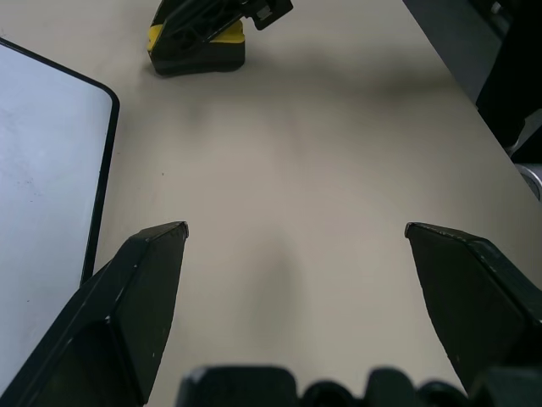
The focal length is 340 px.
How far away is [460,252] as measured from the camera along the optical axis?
0.075 meters

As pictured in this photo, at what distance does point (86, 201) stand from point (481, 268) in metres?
0.168

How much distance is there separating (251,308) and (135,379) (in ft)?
0.317

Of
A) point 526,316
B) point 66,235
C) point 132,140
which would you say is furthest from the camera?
point 132,140

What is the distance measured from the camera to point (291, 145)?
219mm

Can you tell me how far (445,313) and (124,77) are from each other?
255 millimetres

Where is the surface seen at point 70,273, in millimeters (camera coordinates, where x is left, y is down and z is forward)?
(88, 30, 145)

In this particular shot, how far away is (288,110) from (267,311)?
14.1 cm

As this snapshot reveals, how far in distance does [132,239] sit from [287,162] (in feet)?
0.480

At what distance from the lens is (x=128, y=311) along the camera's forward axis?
6.2cm

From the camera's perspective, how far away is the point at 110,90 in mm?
219

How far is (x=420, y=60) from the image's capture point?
28.0 cm

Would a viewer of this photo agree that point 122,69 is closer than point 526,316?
No

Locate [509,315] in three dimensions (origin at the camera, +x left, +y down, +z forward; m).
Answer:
(-0.044, 0.021, 0.061)

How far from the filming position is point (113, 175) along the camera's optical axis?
196 mm

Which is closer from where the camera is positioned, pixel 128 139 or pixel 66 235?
pixel 66 235

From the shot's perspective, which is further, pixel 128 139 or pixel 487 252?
pixel 128 139

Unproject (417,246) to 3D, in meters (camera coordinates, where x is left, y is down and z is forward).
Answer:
(-0.043, 0.012, 0.097)

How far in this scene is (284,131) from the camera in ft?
0.739

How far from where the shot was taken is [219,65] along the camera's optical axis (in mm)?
249

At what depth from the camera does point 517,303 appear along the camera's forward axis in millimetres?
60

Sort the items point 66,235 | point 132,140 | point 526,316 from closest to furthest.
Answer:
point 526,316 < point 66,235 < point 132,140

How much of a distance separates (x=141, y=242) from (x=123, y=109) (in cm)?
18.5
